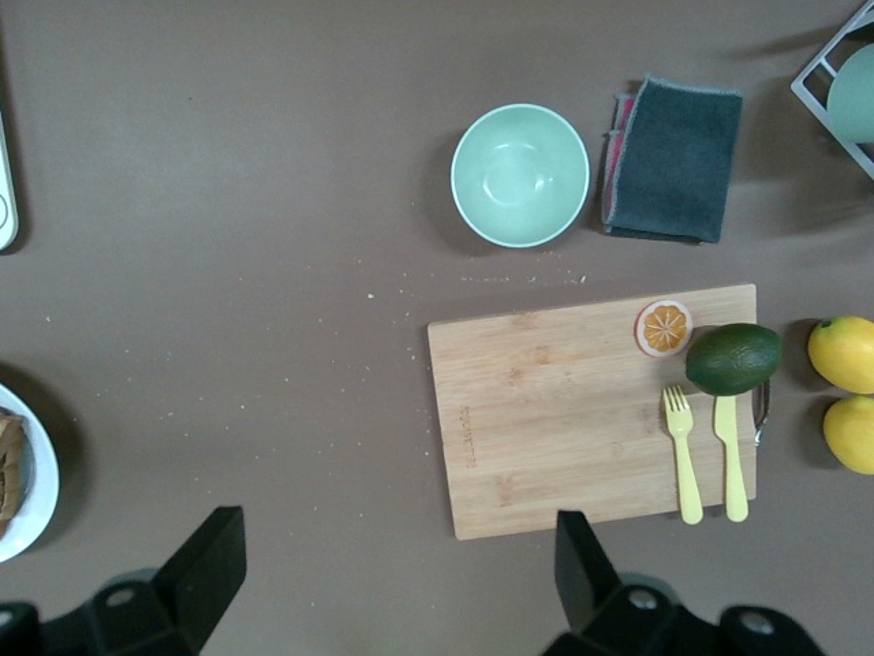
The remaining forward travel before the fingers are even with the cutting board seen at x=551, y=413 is 37 centimeters.
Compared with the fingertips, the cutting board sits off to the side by 13 centimeters to the right.
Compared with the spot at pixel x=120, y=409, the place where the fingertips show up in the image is lower.
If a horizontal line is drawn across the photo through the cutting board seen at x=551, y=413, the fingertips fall below it.
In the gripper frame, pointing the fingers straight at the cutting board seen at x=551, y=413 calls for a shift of 13 centimeters to the right and 7 centimeters down.
